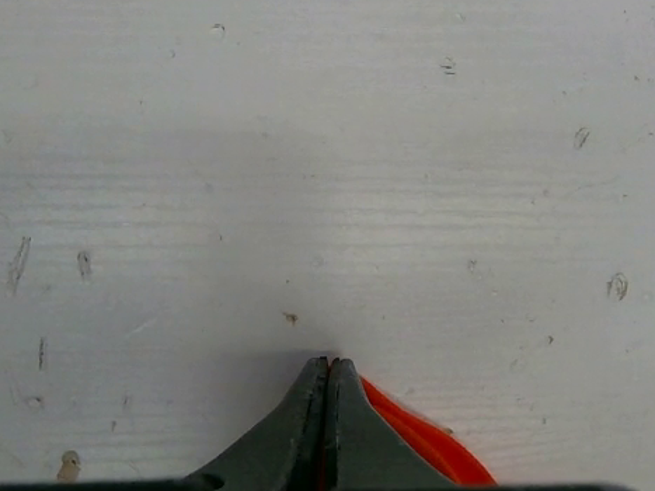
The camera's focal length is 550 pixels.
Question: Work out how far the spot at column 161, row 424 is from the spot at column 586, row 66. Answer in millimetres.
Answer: 156 millimetres

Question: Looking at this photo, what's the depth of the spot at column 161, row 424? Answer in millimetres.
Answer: 148 millimetres

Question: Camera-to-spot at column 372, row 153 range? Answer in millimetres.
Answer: 151 millimetres

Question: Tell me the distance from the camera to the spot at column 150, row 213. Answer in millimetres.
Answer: 146 millimetres

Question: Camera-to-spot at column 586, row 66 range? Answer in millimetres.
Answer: 155 millimetres

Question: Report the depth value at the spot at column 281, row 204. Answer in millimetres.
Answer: 149 millimetres

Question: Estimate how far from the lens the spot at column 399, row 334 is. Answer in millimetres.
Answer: 153 millimetres

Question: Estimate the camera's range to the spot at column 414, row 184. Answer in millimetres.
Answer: 152 millimetres

